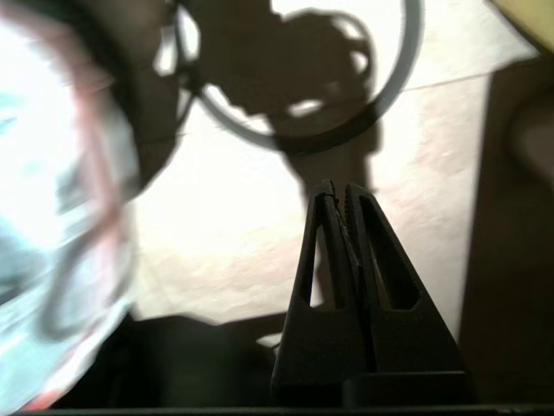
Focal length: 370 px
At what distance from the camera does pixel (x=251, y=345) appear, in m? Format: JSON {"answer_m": 0.612}
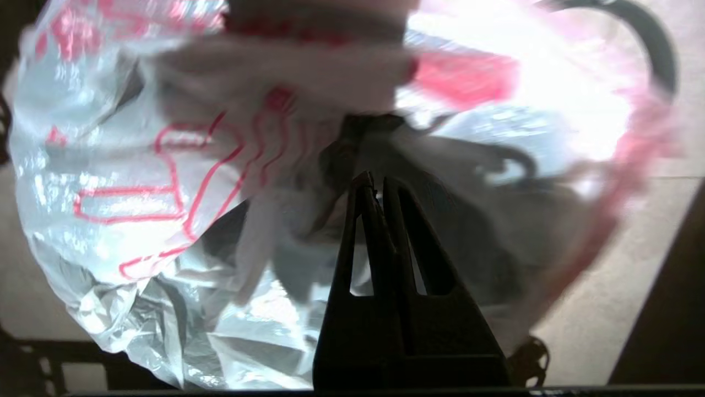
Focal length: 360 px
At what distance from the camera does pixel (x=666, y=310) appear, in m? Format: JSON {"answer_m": 0.549}
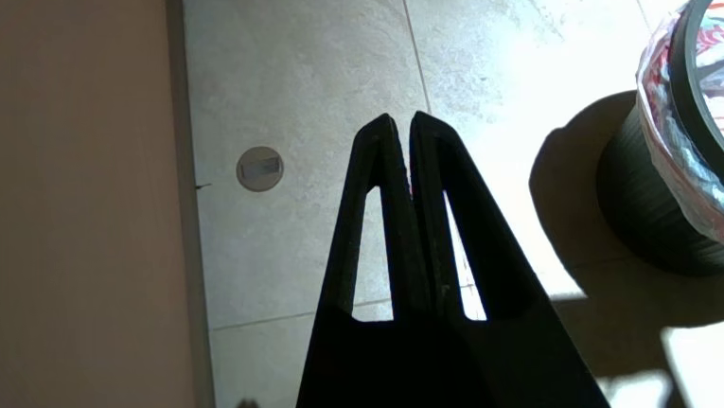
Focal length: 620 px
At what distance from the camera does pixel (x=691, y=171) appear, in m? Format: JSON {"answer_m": 0.470}
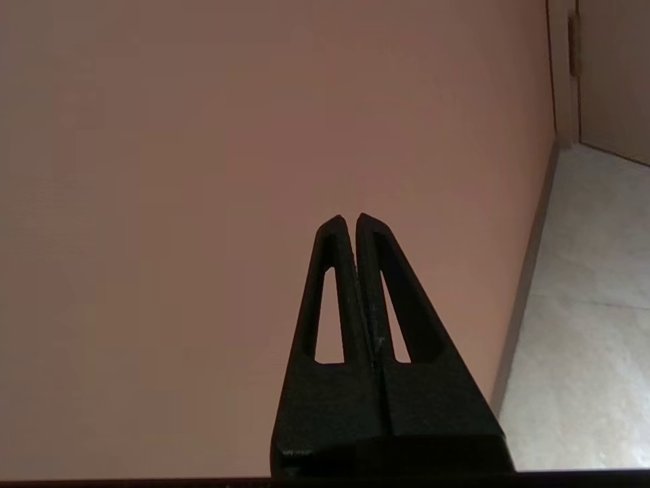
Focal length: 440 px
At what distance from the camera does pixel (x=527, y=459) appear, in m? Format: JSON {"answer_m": 0.688}
